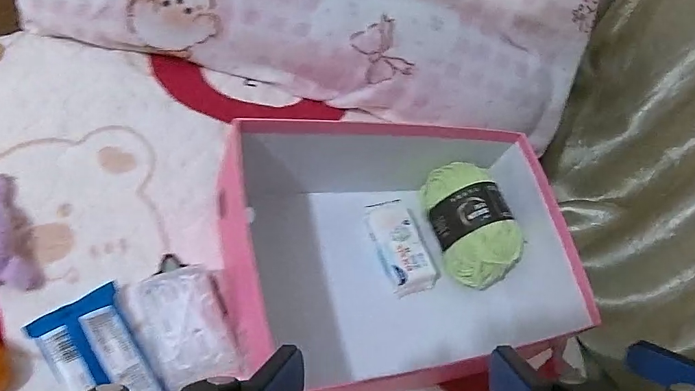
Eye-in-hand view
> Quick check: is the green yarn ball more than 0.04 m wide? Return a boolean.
true
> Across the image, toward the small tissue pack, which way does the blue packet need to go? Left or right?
right
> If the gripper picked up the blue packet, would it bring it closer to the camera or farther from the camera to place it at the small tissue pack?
farther
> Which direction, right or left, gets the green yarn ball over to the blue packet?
left
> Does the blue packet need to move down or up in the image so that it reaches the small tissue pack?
up
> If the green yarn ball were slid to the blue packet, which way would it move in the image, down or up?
down
